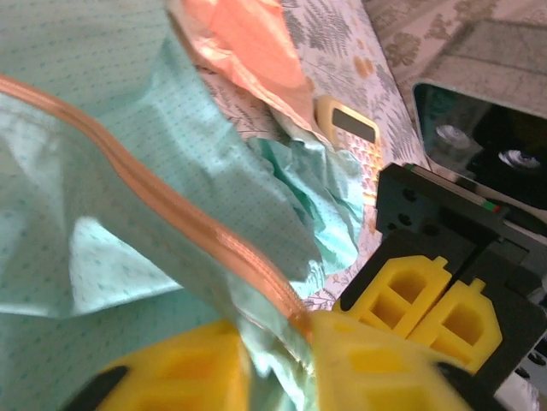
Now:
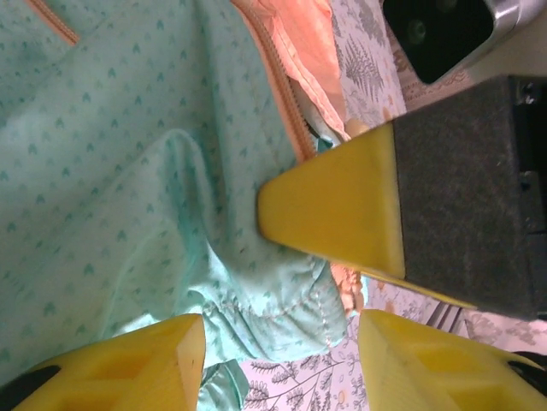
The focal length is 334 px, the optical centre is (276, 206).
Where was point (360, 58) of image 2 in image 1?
[320, 17]
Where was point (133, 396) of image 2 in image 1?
on the gripper
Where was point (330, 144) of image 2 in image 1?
[302, 143]
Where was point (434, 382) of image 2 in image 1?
on the gripper
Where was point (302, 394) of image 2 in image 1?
hidden
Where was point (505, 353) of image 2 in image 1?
on the gripper
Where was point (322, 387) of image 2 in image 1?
hidden
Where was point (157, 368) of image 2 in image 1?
[224, 379]
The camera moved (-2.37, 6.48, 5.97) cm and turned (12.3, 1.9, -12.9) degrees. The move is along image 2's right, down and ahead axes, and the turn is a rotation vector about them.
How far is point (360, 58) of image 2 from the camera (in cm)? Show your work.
Same point in image 1: (320, 17)
Lens distortion: small
With the camera's turn undone = (320, 17) rotated by (-12.3, -1.9, 12.9) degrees = (335, 114)
Parallax in y = 114 - 58 = 56 px
Pixels from centre = 114 - 206 = -92 px
Depth = (focal length × move down - pixels from centre × move ahead) / parallax = (334 × 6.48 - (-92) × 5.97) / 56 = (2164.32 - (-549.24)) / 56 = 2713.56 / 56 = 48.5 cm
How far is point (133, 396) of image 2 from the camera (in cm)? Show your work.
Same point in image 1: it moves with the camera, so can't triangulate
Estimated depth ≈ 5.7 cm
